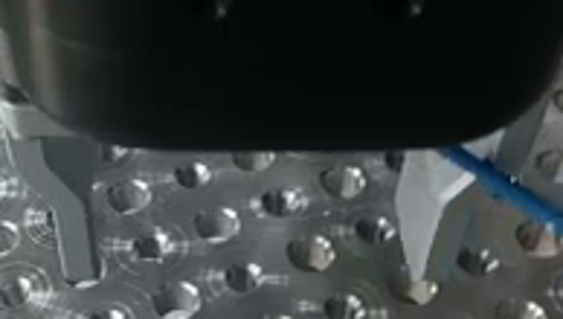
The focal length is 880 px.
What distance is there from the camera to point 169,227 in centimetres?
17.8

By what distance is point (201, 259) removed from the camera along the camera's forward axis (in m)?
0.173

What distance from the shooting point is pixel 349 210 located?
182 millimetres

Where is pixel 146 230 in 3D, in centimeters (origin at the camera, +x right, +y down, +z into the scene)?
(-2.7, 1.4, 17.7)

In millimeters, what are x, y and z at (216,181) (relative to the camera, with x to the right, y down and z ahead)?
(-14, 5, 186)

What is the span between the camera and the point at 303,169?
0.188m

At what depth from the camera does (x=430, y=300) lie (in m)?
0.169

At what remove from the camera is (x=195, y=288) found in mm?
168

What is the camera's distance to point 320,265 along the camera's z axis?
17.3 centimetres

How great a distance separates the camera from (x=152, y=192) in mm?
184

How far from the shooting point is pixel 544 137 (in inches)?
7.70
